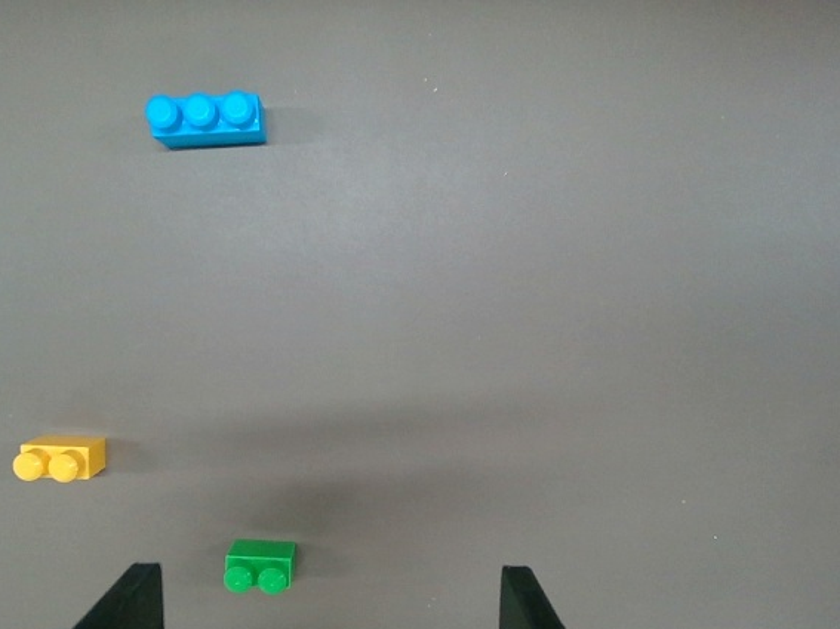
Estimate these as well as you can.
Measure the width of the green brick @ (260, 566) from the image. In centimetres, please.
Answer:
6 centimetres.
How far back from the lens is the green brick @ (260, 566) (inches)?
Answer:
21 inches.
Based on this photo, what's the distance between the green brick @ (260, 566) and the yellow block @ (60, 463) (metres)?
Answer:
0.20 metres.
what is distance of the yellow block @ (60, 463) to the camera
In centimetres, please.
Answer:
51 centimetres.
